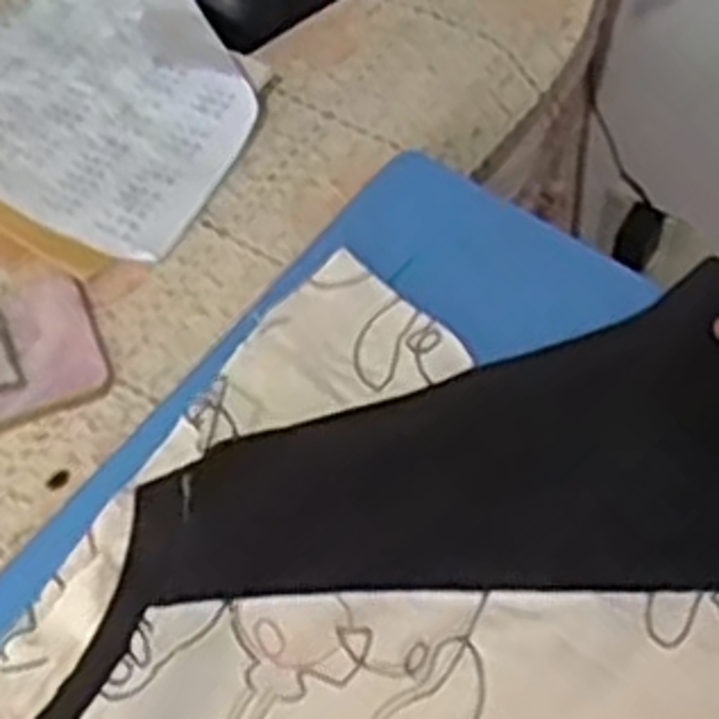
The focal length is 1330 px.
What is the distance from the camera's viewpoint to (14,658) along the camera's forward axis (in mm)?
596

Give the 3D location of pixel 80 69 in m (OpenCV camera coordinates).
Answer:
(-0.171, -0.178, 0.805)

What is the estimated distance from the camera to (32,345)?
2.295 feet

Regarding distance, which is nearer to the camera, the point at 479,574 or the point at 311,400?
the point at 479,574

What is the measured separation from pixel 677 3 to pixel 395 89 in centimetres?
29.3

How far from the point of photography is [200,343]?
71.2 centimetres

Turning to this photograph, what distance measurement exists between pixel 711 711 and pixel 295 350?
25.7 cm

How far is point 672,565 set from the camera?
60.3 centimetres

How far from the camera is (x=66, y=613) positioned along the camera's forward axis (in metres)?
0.602

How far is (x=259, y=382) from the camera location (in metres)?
0.668

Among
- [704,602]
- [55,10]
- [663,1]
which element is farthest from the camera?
[663,1]

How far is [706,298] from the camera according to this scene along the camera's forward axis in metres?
0.653

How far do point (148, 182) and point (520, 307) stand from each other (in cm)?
22.7

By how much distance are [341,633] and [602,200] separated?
26.64 inches

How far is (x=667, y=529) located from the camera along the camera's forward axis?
611mm

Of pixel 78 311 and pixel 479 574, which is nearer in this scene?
pixel 479 574

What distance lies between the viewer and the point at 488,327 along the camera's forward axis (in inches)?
27.06

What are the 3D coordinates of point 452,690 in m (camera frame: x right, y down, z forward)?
(0.039, 0.139, 0.576)

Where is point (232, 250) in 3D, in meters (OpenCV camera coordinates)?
(-0.071, -0.061, 0.747)

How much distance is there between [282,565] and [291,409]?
87 mm

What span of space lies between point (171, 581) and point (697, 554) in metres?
0.234

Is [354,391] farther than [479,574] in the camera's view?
Yes

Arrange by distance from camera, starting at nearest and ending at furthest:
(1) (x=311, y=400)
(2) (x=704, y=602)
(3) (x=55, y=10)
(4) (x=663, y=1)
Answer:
(2) (x=704, y=602)
(1) (x=311, y=400)
(3) (x=55, y=10)
(4) (x=663, y=1)
